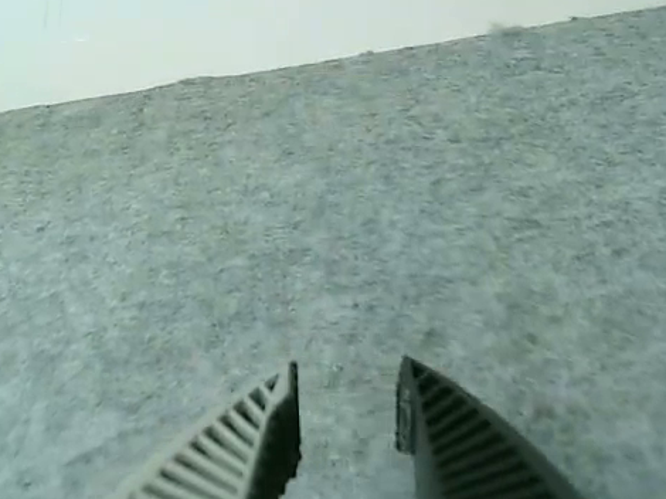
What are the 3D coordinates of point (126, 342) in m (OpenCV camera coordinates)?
(-0.079, 0.036, 0.248)

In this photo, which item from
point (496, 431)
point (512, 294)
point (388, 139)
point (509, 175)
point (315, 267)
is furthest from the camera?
point (388, 139)

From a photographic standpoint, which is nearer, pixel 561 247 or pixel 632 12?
pixel 561 247

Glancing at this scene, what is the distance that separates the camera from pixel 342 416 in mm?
208

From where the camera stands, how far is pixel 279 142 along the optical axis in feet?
1.102

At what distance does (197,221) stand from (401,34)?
0.180m

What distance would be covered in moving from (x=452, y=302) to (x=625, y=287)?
62mm

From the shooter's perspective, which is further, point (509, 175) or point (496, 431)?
point (509, 175)

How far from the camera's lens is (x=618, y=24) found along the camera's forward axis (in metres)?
0.367

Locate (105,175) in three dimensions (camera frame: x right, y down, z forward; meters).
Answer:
(-0.117, -0.038, 0.339)

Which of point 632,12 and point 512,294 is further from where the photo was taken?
point 632,12

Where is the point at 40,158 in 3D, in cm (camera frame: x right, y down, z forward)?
(-16.0, -5.0, 36.2)

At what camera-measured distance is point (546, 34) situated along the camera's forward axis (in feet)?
1.223

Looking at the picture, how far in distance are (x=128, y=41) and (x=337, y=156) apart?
16.0cm

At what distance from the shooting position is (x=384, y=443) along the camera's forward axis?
0.649ft

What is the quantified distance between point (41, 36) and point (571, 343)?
0.341 m

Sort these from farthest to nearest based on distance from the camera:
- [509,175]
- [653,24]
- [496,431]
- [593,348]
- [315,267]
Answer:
[653,24] → [509,175] → [315,267] → [593,348] → [496,431]

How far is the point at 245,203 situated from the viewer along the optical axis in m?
0.302

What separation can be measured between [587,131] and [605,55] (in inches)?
2.88

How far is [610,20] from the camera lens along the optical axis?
0.373m

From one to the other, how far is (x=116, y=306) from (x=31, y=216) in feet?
0.302

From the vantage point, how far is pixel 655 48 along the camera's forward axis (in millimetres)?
342

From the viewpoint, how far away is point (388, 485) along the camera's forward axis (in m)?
0.187
